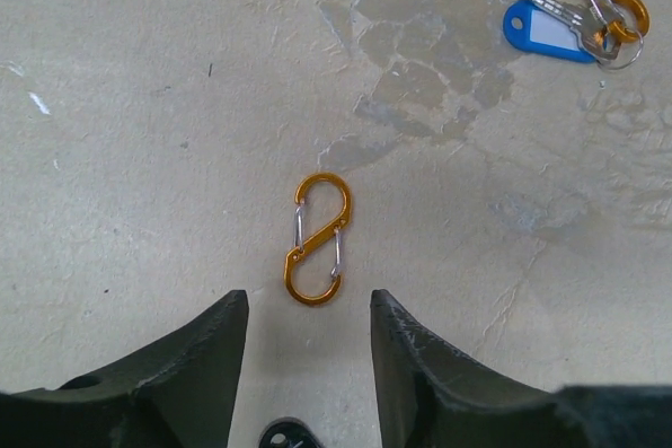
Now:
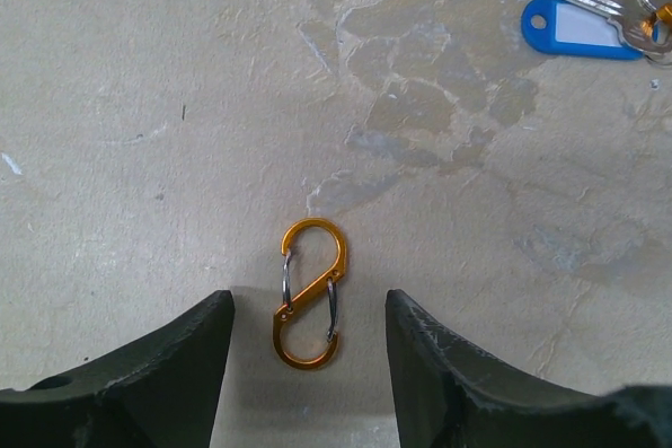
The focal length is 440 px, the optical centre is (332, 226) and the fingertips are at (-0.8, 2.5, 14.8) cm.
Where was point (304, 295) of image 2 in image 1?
[313, 240]
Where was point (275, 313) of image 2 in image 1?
[287, 254]
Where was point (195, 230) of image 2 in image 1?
[216, 178]
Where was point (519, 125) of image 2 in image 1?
[497, 108]
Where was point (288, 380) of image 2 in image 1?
[294, 314]
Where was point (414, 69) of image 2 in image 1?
[414, 52]
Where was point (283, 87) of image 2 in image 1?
[302, 56]
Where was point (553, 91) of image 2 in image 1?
[524, 82]
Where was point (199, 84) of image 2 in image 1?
[225, 45]
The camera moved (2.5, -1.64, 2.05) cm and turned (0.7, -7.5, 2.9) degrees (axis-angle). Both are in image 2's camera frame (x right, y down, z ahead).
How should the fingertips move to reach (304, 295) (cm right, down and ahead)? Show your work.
Match in image 1: (313, 240)
Lens distortion: small
Corrected for the turn = (313, 240) rotated by (-0.7, 7.5, -2.9) degrees = (372, 245)
Shift in x = 372 − 304 = 68 px
Pixels from centre = 372 − 332 = 40 px
Depth = (focal length × move right − pixels from centre × move ahead) ÷ shift = (440 × 2.5 − 40 × 2.05) ÷ 68 = (1100 − 82) ÷ 68 = 1018 ÷ 68 = 15.0 cm
Right of the camera = (x − centre x) × depth ÷ focal length = (304 − 332) × 15.0 ÷ 440 = -1.0 cm
Down from the camera = (y − centre y) × depth ÷ focal length = (295 − 226) × 15.0 ÷ 440 = 2.4 cm
Offset = (right, down, depth) − fingertips = (-1.0, 2.4, 15.0) − (-0.8, 2.5, 14.8) = (-0.2, -0.1, 0.2) cm
Is that point where the fingertips would close? yes
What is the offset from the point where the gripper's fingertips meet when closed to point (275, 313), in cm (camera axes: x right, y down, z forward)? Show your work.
Match in image 1: (287, 254)
Lens distortion: small
Corrected for the turn = (287, 254) rotated by (-0.7, 7.5, -2.9) degrees = (346, 260)
Shift in x = 346 − 275 = 71 px
Pixels from centre = 346 − 332 = 14 px
Depth = (focal length × move right − pixels from centre × move ahead) ÷ shift = (440 × 2.5 − 14 × 2.05) ÷ 71 = (1100 − 28.7) ÷ 71 = 1071.3 ÷ 71 = 15.1 cm
Right of the camera = (x − centre x) × depth ÷ focal length = (275 − 332) × 15.1 ÷ 440 = -2.0 cm
Down from the camera = (y − centre y) × depth ÷ focal length = (313 − 226) × 15.1 ÷ 440 = 3.0 cm
Offset = (right, down, depth) − fingertips = (-2.0, 3.0, 15.1) − (-0.8, 2.5, 14.8) = (-1.2, 0.5, 0.3) cm
Is that point where the fingertips would close? yes
